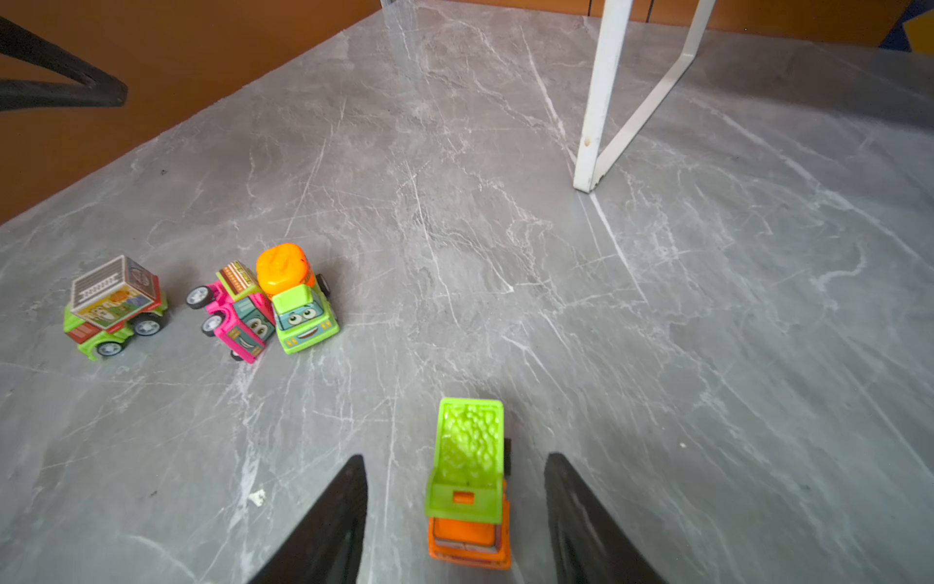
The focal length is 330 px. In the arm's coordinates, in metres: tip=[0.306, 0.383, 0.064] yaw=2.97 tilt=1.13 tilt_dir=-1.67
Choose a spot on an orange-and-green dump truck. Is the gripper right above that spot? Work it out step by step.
Orange-and-green dump truck: pixel (467, 481)
Where the gripper would land: (462, 482)
Error right in the image ≈ 0.002 m
Error up in the image ≈ 0.000 m
Image right, in the arm's axes = (cos(yaw), sin(yaw)) = (cos(2.97), sin(2.97)) = (-0.985, 0.171)
Image up, in the arm's axes = (-sin(yaw), cos(yaw)) = (-0.171, -0.985)
Move = error right × image right + error up × image up = 0.002 × (-0.985, 0.171) + 0.000 × (-0.171, -0.985) = (-0.002, 0.000) m
New position = tip + move = (0.306, 0.383) + (-0.002, 0.000) = (0.304, 0.383) m
Length of the move = √((-0.002)² + 0.000²) = 0.002 m
Lined up (within 0.02 m)? 0.002 < 0.02, so yes
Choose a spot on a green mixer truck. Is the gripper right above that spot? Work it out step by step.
Green mixer truck: pixel (298, 303)
Where the gripper would land: (462, 482)
Error right in the image ≈ -0.082 m
Error up in the image ≈ 0.077 m
Image right, in the arm's axes = (cos(yaw), sin(yaw)) = (cos(2.97), sin(2.97)) = (-0.985, 0.171)
Image up, in the arm's axes = (-sin(yaw), cos(yaw)) = (-0.171, -0.985)
Move = error right × image right + error up × image up = -0.082 × (-0.985, 0.171) + 0.077 × (-0.171, -0.985) = (0.068, -0.090) m
New position = tip + move = (0.306, 0.383) + (0.068, -0.090) = (0.374, 0.293) m
Length of the move = √(0.068² + (-0.090)²) = 0.113 m
Lined up (within 0.02 m)? 0.113 ≥ 0.02, so no
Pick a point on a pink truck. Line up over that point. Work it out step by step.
Pink truck: pixel (237, 315)
Where the gripper would land: (462, 482)
Error right in the image ≈ -0.118 m
Error up in the image ≈ 0.075 m
Image right, in the arm's axes = (cos(yaw), sin(yaw)) = (cos(2.97), sin(2.97)) = (-0.985, 0.171)
Image up, in the arm's axes = (-sin(yaw), cos(yaw)) = (-0.171, -0.985)
Move = error right × image right + error up × image up = -0.118 × (-0.985, 0.171) + 0.075 × (-0.171, -0.985) = (0.103, -0.094) m
New position = tip + move = (0.306, 0.383) + (0.103, -0.094) = (0.409, 0.289) m
Length of the move = √(0.103² + (-0.094)²) = 0.139 m
Lined up before moving (within 0.02 m)? 0.139 ≥ 0.02, so no
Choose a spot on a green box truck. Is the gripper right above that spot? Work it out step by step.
Green box truck: pixel (113, 305)
Where the gripper would land: (462, 482)
Error right in the image ≈ -0.199 m
Error up in the image ≈ 0.087 m
Image right, in the arm's axes = (cos(yaw), sin(yaw)) = (cos(2.97), sin(2.97)) = (-0.985, 0.171)
Image up, in the arm's axes = (-sin(yaw), cos(yaw)) = (-0.171, -0.985)
Move = error right × image right + error up × image up = -0.199 × (-0.985, 0.171) + 0.087 × (-0.171, -0.985) = (0.181, -0.120) m
New position = tip + move = (0.306, 0.383) + (0.181, -0.120) = (0.487, 0.263) m
Length of the move = √(0.181² + (-0.120)²) = 0.217 m
Lined up (within 0.02 m)? 0.217 ≥ 0.02, so no
